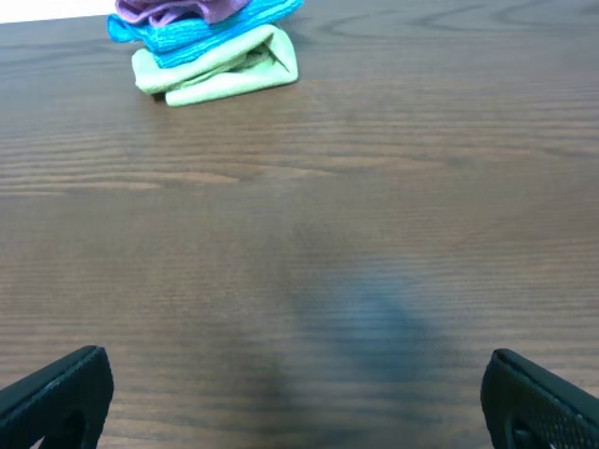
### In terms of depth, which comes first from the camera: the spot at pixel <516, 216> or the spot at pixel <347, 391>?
the spot at pixel <347, 391>

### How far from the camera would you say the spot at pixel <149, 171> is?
~33.0 centimetres

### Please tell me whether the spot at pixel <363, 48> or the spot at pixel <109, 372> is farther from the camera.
the spot at pixel <363, 48>

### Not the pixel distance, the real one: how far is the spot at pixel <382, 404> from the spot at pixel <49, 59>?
~52.0 centimetres

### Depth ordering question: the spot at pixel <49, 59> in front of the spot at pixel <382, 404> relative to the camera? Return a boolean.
false

